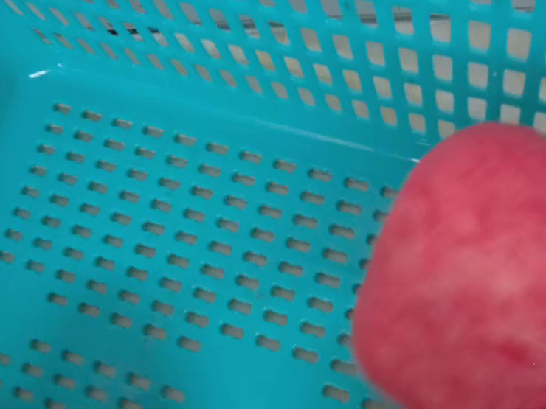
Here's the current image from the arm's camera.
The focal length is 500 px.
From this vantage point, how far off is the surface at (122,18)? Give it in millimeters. 201
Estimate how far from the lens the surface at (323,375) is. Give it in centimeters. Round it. 18
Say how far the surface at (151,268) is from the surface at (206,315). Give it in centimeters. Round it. 3
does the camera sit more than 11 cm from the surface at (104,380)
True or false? True.
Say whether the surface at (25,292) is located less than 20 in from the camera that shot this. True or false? True.
